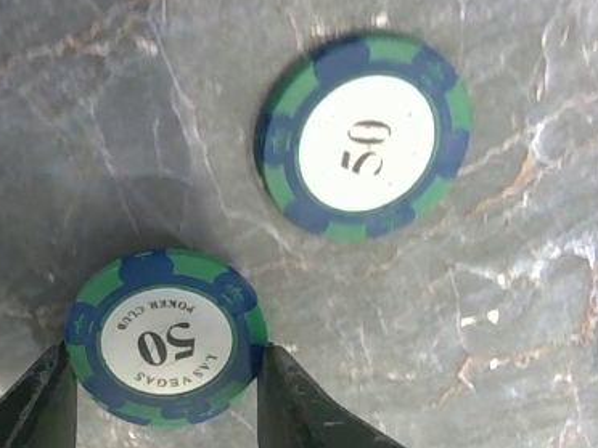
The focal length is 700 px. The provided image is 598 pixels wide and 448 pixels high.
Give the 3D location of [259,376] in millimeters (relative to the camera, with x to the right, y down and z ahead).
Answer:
(-8, 29, 133)

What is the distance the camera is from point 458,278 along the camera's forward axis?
6.27 inches

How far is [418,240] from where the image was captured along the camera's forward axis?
15.2cm

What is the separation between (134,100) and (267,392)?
57mm

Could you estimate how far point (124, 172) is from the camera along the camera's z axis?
12.7 centimetres

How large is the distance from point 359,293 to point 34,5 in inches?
3.43

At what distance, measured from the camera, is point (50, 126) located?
4.71 inches

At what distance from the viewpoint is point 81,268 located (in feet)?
0.439

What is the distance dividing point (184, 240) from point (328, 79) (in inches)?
1.61

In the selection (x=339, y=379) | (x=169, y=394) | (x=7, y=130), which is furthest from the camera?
(x=339, y=379)

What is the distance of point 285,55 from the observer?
0.412 feet

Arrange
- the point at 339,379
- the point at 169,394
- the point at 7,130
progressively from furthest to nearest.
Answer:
the point at 339,379 → the point at 169,394 → the point at 7,130

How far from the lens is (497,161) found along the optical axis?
0.148 m

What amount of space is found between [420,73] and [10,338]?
95 mm

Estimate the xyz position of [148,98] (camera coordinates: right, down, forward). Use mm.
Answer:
(-27, -22, 122)

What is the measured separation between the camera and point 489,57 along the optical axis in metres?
0.137

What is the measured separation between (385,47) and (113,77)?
0.047 metres

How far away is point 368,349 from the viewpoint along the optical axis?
0.162 meters

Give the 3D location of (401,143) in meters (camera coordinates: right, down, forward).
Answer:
(0.018, -0.015, 0.136)

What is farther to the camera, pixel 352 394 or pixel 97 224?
pixel 352 394

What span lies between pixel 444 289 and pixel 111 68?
8.7cm

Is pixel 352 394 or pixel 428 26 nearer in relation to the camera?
pixel 428 26
